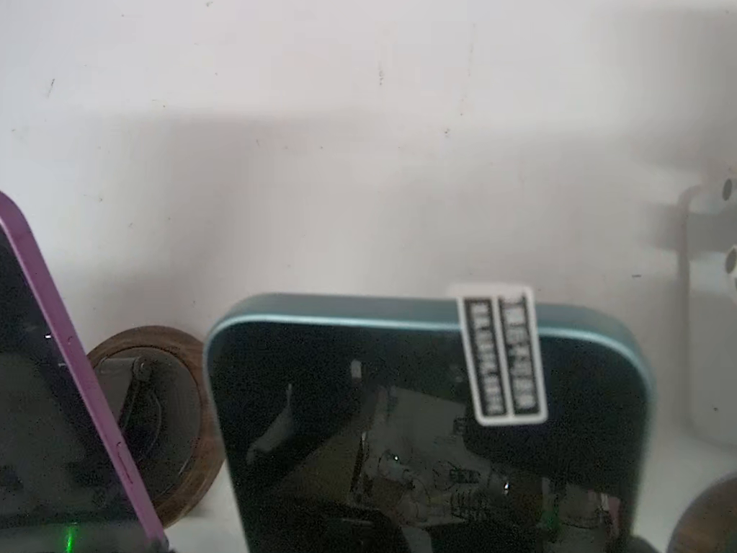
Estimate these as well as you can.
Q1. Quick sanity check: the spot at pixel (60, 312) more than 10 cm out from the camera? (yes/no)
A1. yes

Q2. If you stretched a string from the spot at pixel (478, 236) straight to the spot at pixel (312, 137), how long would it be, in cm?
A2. 11.2 cm

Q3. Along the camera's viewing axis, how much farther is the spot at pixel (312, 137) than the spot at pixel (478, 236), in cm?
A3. 3.8 cm

